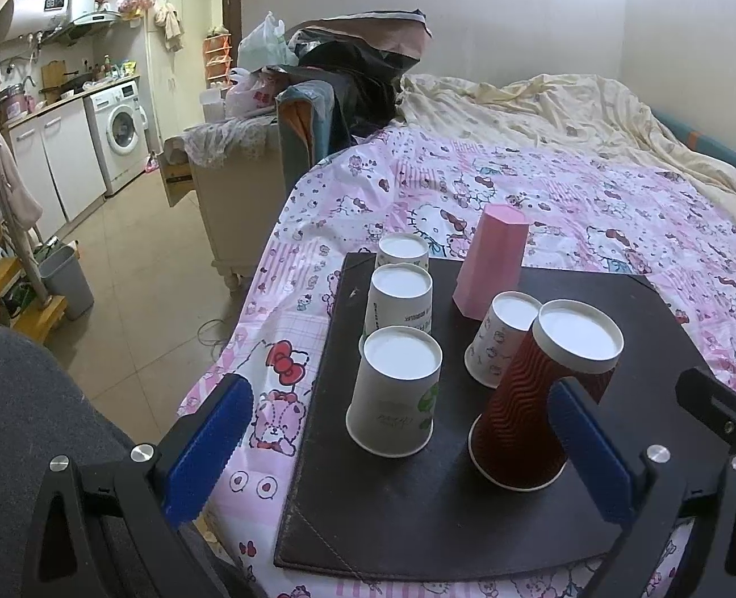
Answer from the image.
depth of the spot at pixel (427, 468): 240mm
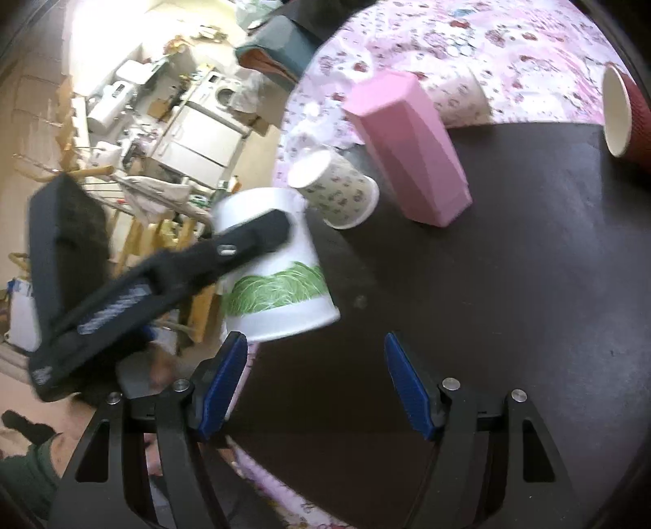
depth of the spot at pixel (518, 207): 146mm
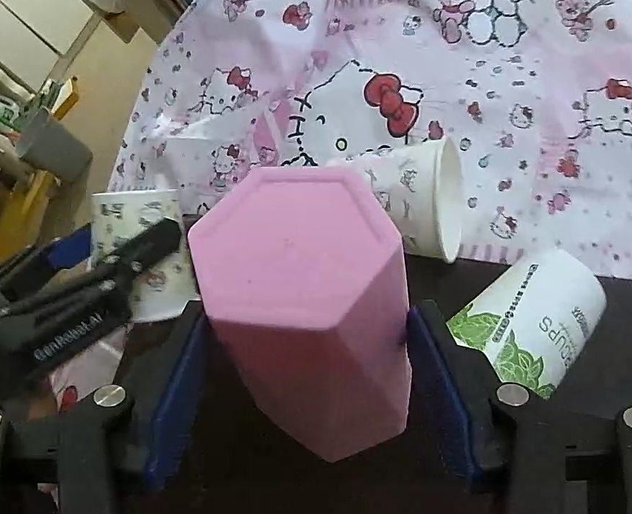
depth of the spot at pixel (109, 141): 1437mm
